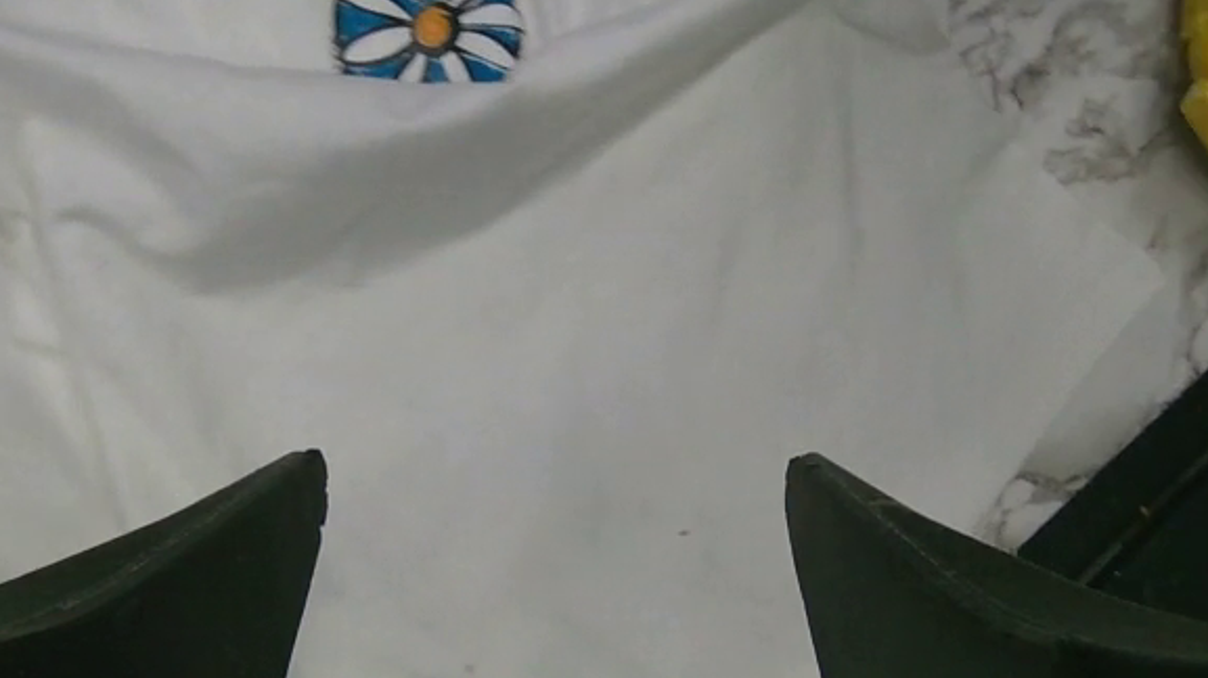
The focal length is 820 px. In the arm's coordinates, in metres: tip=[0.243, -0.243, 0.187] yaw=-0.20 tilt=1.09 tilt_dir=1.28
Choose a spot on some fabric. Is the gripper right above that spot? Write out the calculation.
Fabric: pixel (562, 300)
Where the gripper would land: (494, 511)
Error right in the image ≈ 0.024 m
Error up in the image ≈ 0.082 m
Image right, in the arm's axes = (cos(yaw), sin(yaw)) = (cos(-0.20), sin(-0.20)) = (0.980, -0.199)
Image up, in the arm's axes = (-sin(yaw), cos(yaw)) = (0.199, 0.980)
Move = error right * image right + error up * image up = 0.024 * (0.980, -0.199) + 0.082 * (0.199, 0.980) = (0.040, 0.076) m
New position = tip + move = (0.243, -0.243) + (0.040, 0.076) = (0.283, -0.167) m
Length of the move = sqrt(0.040^2 + 0.076^2) = 0.086 m
Lined up (within 0.02 m)? 0.086 >= 0.02, so no
